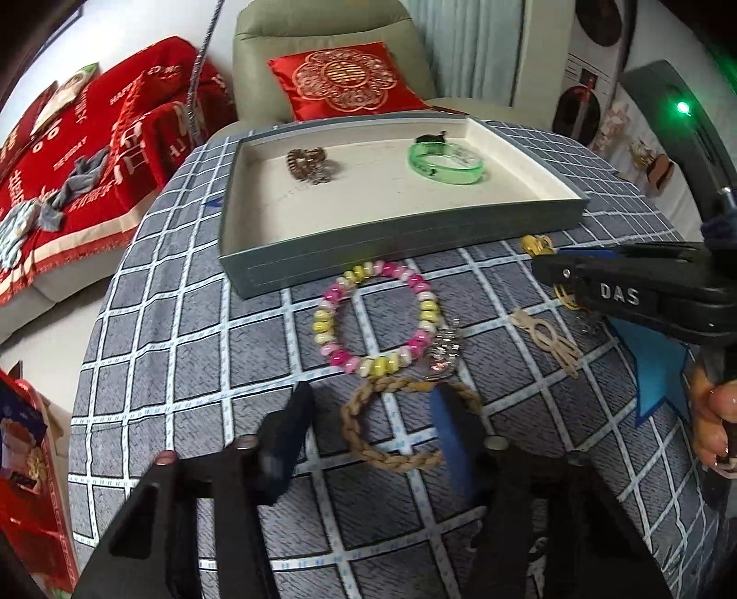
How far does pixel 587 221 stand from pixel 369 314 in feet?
0.84

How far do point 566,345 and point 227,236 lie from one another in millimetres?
215

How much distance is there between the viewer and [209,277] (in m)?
0.17

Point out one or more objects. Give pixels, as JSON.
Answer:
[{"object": "bead bracelet", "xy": [377, 318]}]

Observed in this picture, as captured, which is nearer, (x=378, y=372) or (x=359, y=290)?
(x=378, y=372)

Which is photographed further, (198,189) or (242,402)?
(198,189)

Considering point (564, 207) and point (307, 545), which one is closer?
point (307, 545)

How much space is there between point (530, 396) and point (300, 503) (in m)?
0.12

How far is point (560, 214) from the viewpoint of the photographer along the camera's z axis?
0.19 metres

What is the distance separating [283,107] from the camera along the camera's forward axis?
732mm

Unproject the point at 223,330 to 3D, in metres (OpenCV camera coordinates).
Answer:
(-0.085, 0.009, 0.148)

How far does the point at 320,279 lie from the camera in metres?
0.17

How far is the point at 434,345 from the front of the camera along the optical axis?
13.9 cm

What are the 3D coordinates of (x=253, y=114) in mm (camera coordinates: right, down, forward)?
(-418, -704, 754)

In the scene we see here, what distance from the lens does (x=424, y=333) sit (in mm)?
140

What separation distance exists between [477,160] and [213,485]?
0.31 meters

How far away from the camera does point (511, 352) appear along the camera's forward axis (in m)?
0.14

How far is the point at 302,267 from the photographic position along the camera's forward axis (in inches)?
6.10
